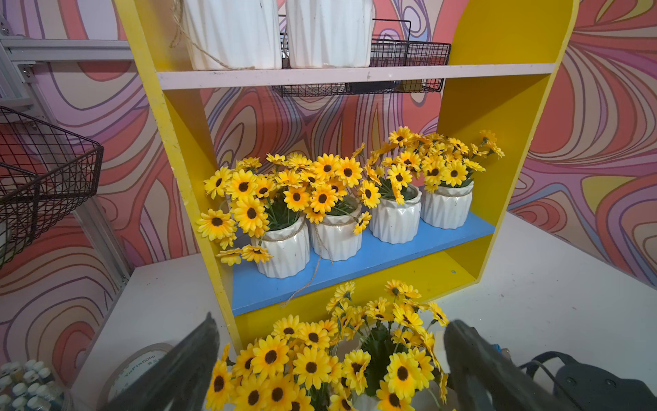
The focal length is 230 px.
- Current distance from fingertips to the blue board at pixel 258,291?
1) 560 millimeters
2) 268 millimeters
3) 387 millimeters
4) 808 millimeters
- 2
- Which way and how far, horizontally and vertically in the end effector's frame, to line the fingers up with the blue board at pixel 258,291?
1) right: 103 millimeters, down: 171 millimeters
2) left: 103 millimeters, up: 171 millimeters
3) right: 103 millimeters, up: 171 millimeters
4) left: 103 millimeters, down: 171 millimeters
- 4
